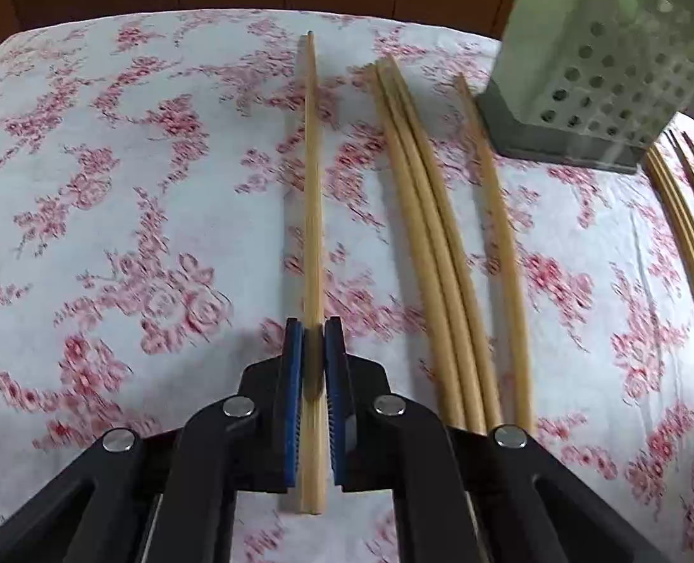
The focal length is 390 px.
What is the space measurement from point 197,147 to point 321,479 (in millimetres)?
150

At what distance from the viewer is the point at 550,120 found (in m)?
0.174

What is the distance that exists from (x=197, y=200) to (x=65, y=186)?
0.070 metres

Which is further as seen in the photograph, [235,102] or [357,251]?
[235,102]

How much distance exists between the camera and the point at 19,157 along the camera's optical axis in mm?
147

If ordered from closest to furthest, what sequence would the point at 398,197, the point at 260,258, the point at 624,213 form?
the point at 260,258
the point at 398,197
the point at 624,213

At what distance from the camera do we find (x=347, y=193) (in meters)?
0.163

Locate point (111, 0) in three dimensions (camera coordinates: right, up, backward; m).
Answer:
(-0.822, 0.972, -0.919)

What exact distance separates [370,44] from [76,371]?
0.251 meters

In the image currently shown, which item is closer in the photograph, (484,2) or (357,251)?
(357,251)

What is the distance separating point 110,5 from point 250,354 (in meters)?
1.507

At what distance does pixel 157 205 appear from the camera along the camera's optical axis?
147mm

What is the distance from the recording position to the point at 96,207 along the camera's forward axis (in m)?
0.141

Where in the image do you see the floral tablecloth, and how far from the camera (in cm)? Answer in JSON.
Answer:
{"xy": [93, 233], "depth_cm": 13.6}

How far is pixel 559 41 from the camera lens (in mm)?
130

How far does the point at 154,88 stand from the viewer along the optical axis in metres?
0.184

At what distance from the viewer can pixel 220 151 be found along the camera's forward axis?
0.545 feet

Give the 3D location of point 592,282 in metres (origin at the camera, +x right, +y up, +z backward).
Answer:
(0.117, -0.004, -0.159)

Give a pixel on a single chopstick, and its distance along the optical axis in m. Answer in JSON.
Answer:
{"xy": [501, 232], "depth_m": 0.161}
